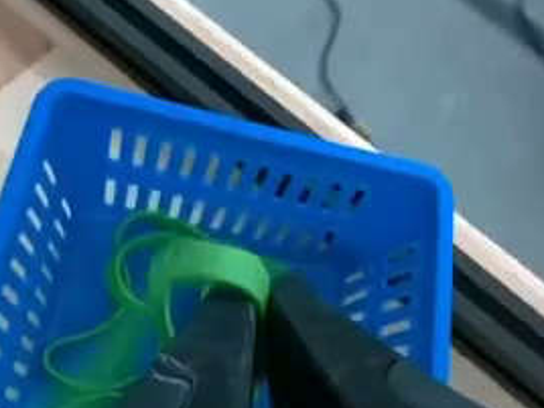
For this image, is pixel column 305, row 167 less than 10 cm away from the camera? no
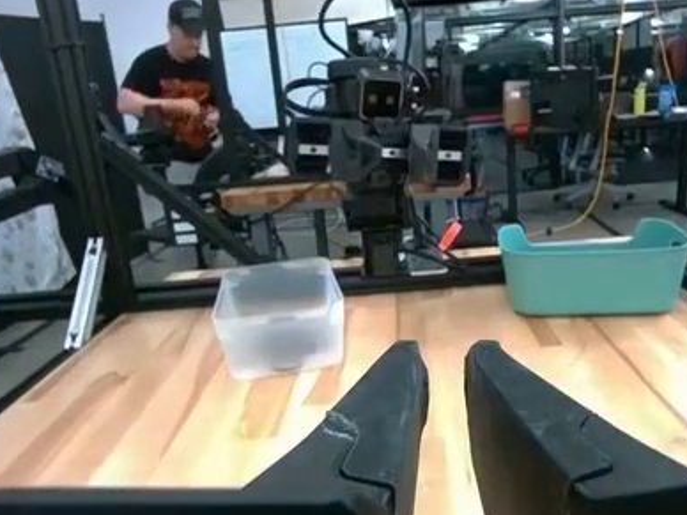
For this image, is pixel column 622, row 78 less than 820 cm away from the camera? yes
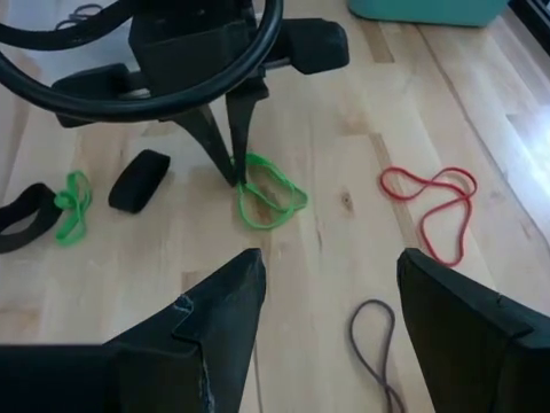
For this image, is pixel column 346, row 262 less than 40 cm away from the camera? yes
